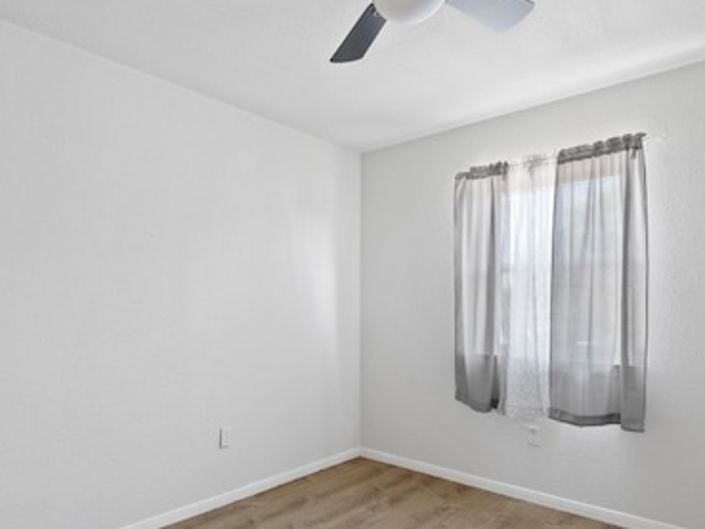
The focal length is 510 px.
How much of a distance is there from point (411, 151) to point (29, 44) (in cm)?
262

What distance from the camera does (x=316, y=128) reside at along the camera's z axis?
3.76 m

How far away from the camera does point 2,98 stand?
220 centimetres

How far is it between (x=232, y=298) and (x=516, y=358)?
1.87 meters

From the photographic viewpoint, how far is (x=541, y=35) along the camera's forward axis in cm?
264

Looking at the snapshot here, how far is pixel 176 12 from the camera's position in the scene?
2.26 meters

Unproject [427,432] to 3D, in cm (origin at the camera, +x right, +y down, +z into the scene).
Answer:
(54, 127, 378)

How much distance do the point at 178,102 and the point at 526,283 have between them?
2.41 m

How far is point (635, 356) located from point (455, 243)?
51.1 inches

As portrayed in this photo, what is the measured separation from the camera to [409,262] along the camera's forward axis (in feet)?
13.1

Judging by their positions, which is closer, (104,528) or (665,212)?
(104,528)

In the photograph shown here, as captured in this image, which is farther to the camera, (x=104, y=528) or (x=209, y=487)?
(x=209, y=487)

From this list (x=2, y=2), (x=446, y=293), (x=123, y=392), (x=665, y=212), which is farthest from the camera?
(x=446, y=293)

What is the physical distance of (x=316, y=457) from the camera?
3713 millimetres

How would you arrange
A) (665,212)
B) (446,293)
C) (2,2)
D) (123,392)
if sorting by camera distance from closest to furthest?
(2,2), (123,392), (665,212), (446,293)

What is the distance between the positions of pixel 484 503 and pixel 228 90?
9.90ft

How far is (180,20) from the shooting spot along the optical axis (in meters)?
2.31

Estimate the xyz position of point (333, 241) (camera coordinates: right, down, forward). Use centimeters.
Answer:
(-17, -16, 402)

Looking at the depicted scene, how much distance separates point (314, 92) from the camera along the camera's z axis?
314 cm

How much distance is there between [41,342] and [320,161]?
7.83 feet

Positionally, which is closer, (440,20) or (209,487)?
(440,20)

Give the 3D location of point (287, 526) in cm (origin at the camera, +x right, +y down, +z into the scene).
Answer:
(-38, 150, 275)

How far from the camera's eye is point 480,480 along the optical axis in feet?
11.5
